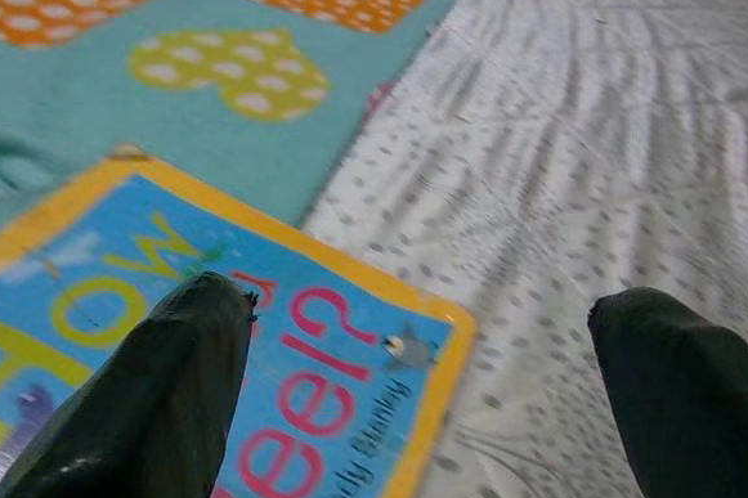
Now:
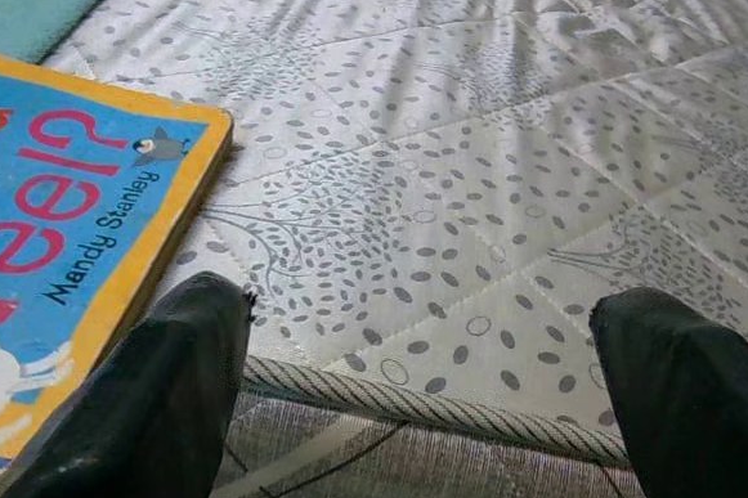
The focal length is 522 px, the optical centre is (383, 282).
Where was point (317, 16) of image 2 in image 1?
[550, 174]
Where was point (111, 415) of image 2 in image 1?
on the gripper
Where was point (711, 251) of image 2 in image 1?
out of view
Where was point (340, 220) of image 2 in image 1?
[611, 472]
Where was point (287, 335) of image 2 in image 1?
out of view
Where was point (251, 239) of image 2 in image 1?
[525, 489]
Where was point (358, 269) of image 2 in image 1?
out of view
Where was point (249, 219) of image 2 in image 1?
[517, 458]
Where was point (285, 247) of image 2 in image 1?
out of view
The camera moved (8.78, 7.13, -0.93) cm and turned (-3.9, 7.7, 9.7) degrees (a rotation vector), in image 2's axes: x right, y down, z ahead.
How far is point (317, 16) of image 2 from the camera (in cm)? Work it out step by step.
In image 1: (550, 174)
Lens distortion: small
Without the rotation = (550, 174) rotated by (3.9, -7.7, -9.7) degrees = (455, 120)
Parallax in x = 455 - 317 = 138 px
Pixels from centre = 455 - 383 = 72 px
Depth = (focal length * move right - pixels from centre * move ahead) / parallax = (522 * 8.78 - 72 * (-0.93)) / 138 = (4583.16 - (-66.96)) / 138 = 4650.12 / 138 = 33.7 cm
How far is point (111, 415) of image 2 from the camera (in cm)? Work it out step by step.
In image 1: it moves with the camera, so can't triangulate
Estimated depth ≈ 5.7 cm
